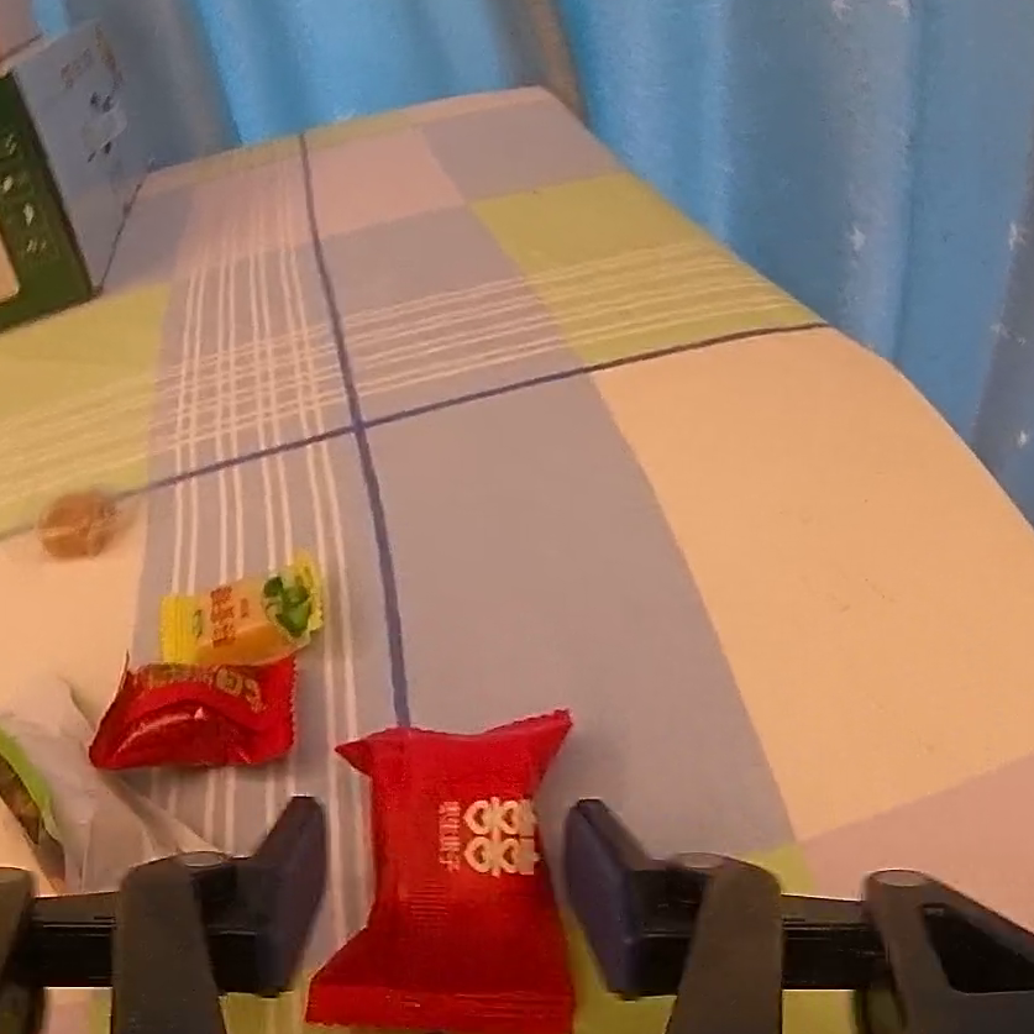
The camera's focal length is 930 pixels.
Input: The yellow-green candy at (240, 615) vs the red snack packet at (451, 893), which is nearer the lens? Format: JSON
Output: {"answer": "red snack packet"}
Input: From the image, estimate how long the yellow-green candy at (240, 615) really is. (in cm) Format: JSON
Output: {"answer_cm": 4.6}
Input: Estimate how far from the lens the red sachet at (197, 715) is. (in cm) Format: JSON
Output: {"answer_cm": 20.5}
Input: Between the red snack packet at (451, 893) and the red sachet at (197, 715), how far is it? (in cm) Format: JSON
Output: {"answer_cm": 7.8}
